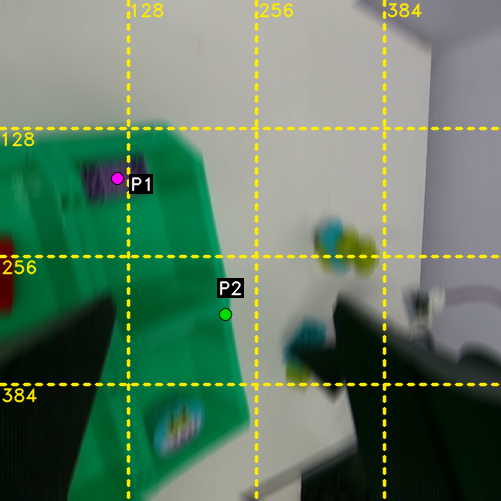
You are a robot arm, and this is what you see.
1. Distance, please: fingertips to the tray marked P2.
9.7in.
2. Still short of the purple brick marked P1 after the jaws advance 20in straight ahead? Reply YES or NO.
NO.
